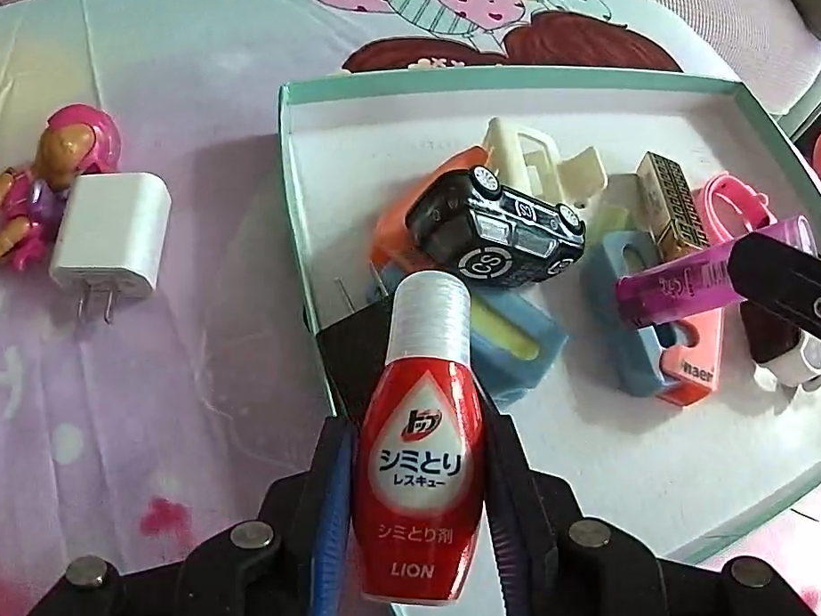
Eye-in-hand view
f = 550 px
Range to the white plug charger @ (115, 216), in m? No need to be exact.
0.18
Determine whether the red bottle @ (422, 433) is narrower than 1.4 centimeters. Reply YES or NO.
NO
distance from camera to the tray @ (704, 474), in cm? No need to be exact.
20
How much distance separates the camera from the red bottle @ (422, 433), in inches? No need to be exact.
4
